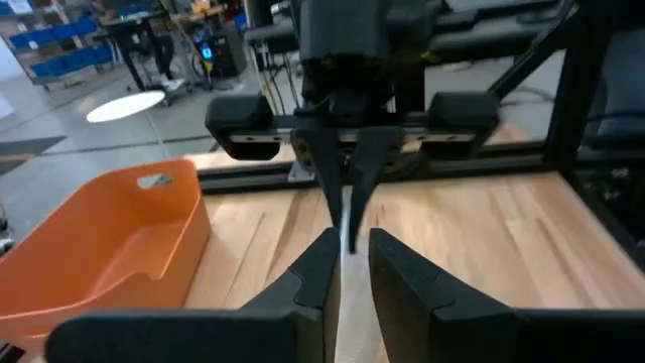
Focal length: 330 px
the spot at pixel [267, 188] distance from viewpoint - 61.3 centimetres.
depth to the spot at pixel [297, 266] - 7.5 centimetres.
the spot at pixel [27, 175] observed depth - 286.0 centimetres.
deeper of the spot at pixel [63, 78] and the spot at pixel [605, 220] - The spot at pixel [63, 78].
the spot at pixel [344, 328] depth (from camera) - 35.8 centimetres.
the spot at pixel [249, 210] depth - 57.5 centimetres.
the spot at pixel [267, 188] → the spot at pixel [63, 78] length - 581.3 centimetres.
